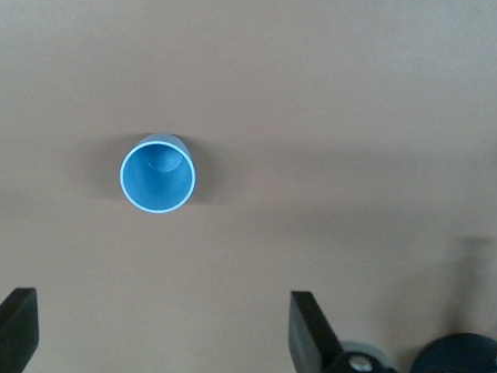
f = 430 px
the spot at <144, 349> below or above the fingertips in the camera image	Below
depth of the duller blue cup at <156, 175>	539 millimeters
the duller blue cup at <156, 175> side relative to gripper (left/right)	Left
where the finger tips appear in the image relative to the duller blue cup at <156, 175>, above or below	Below
